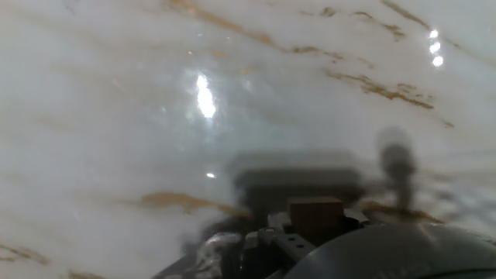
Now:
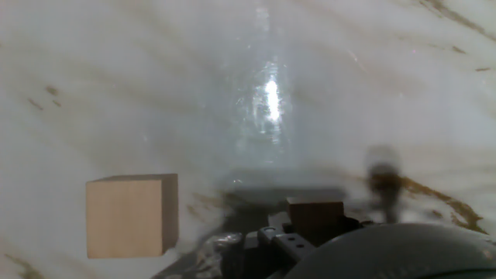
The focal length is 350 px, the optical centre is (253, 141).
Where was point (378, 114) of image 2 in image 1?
[140, 131]
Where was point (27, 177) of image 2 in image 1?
out of view
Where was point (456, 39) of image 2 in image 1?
[214, 40]
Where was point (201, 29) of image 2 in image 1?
out of view
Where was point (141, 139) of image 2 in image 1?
out of view
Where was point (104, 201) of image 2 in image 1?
out of view
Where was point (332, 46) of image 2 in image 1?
[79, 64]
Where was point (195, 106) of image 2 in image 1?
out of view
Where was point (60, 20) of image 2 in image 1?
out of view
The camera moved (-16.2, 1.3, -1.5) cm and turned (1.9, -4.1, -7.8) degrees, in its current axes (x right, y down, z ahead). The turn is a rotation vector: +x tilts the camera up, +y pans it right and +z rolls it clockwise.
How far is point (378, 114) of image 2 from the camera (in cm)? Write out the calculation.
In image 1: (140, 131)
Lens distortion: small
Without the rotation = (140, 131) rotated by (-1.9, 4.1, 7.8) degrees = (169, 129)
Parallax in x = 169 - 378 = -209 px
Pixels from centre = 169 - 253 = -84 px
Depth = (focal length * move right - pixels from centre * move ahead) / parallax = (350 * (-16.2) - (-84) * (-1.5)) / (-209) = (-5670 - 126) / (-209) = -5796 / (-209) = 27.7 cm
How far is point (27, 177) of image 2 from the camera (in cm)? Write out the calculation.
In image 1: out of view, so can't triangulate
Depth by eye ≈ 27.4 cm
